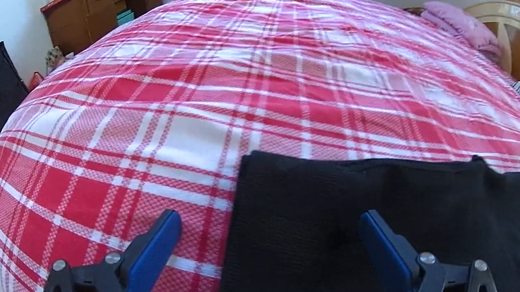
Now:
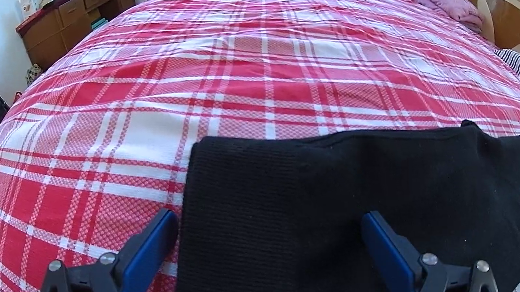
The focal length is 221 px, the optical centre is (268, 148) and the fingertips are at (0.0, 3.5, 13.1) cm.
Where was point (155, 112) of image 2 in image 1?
[199, 119]
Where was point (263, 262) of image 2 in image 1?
[301, 267]
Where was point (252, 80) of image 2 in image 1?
[289, 99]
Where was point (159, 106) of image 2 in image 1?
[202, 114]
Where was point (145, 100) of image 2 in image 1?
[188, 105]
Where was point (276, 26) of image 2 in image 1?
[309, 45]
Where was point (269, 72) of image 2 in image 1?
[303, 92]
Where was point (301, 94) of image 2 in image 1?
[333, 117]
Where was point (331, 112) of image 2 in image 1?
[359, 138]
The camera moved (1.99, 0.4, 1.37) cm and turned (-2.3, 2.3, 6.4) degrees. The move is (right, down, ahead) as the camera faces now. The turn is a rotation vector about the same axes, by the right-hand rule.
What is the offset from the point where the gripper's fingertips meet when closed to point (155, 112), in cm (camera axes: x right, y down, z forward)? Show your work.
Same point in image 1: (199, 119)
Lens distortion: too large to triangulate
Depth: about 14.4 cm
Right of the camera: about -8.2 cm
Down from the camera: about -2.6 cm
From the fingertips = (right, down, depth) - fingertips = (-8.2, -2.6, 14.4) - (0.0, 3.5, 13.1) = (-8.2, -6.1, 1.3) cm
Between the fingers? no
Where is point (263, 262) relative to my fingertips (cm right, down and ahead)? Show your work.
Same point in image 1: (301, 267)
Lens distortion: too large to triangulate
Depth: about 8.3 cm
Right of the camera: about -0.2 cm
Down from the camera: about 4.7 cm
From the fingertips = (right, down, depth) - fingertips = (-0.2, 4.7, 8.3) - (0.0, 3.5, 13.1) = (-0.2, 1.2, -4.8) cm
Between the fingers? maybe
